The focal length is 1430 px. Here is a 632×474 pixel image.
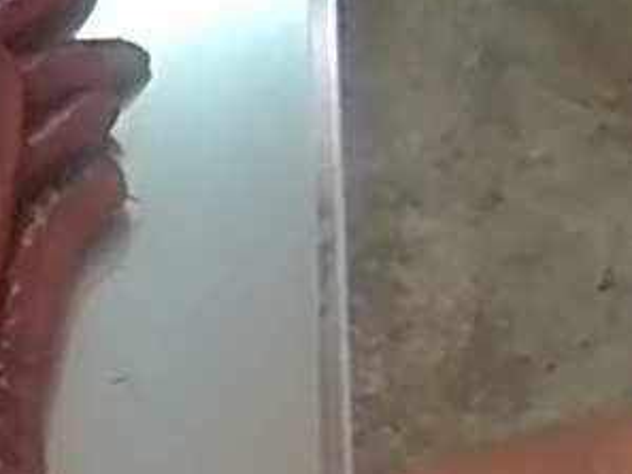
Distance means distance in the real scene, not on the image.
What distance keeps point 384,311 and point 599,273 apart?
271mm

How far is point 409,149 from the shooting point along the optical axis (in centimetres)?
176.0

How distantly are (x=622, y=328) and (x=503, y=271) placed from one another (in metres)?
0.15

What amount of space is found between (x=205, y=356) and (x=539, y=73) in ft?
3.88

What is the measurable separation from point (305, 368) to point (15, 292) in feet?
0.51

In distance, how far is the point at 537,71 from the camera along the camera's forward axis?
186.0 cm

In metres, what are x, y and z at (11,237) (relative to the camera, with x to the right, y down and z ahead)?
(-0.155, 0.000, 0.723)

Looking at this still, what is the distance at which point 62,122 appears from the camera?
2.546 feet

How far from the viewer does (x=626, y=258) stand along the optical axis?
1745mm

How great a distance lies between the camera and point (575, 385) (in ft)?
5.41

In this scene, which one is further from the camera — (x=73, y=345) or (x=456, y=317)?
(x=456, y=317)

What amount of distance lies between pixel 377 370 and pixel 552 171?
0.36 m

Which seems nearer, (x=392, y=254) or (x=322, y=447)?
(x=322, y=447)

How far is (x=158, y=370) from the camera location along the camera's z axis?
0.75 m

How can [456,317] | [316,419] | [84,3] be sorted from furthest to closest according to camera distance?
[456,317] → [84,3] → [316,419]

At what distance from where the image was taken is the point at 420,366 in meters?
1.63

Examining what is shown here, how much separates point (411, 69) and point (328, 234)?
1.04m

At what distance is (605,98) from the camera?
1.86 metres

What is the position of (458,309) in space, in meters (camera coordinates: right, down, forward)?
(0.165, 0.084, 1.681)

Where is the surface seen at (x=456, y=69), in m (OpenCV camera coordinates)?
(0.176, -0.211, 1.829)

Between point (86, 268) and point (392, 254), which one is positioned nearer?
point (86, 268)

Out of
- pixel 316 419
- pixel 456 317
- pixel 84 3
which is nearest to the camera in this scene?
pixel 316 419

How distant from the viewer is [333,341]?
0.76m
